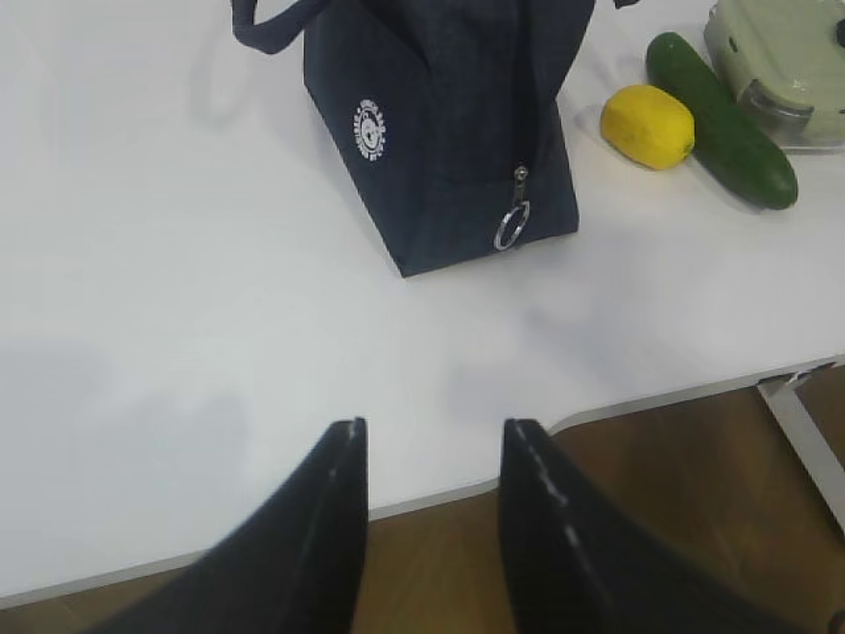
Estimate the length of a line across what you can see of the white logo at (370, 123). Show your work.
True size ≈ 3.4 cm
Opposite edges: (370, 101), (370, 160)
Apparent size = 160 − 101 = 59 px
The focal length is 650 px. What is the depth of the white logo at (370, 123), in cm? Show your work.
Depth = focal length × true size / apparent size = 650 × 3.4 / 59 = 37.5 cm
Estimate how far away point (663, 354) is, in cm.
35.9
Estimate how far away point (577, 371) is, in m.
0.352
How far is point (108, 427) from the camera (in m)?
0.330
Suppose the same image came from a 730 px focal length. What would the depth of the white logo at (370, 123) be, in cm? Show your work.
Depth = focal length × true size / apparent size = 730 × 3.4 / 59 = 42.1 cm
